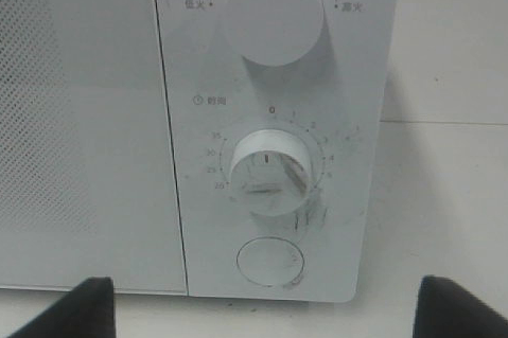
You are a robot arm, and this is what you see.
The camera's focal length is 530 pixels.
Q1. If only the left half of the picture were kept, would the part of the microwave at <154, 113> be cropped out?
A1. no

Q2. Would taping a card over the right half of the image leave the microwave at <154, 113> mostly uncovered?
A2. yes

